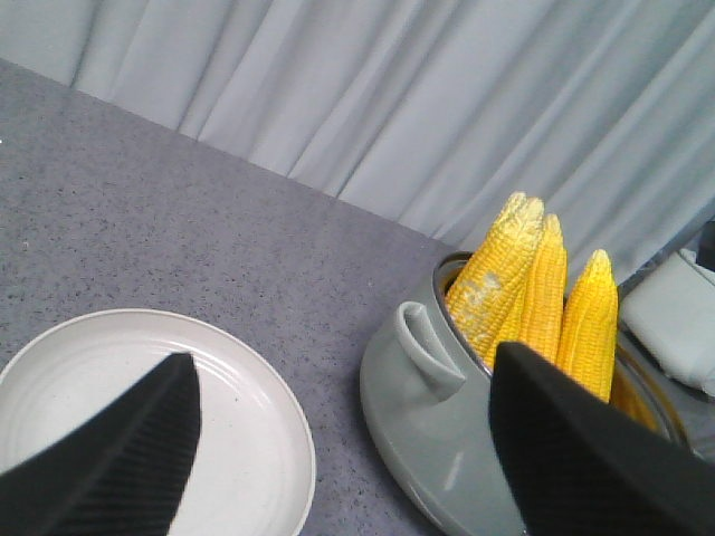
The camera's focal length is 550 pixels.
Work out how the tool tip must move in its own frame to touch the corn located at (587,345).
It's 0.217 metres right, 0.191 metres down and 0.317 metres forward in the gripper's frame.
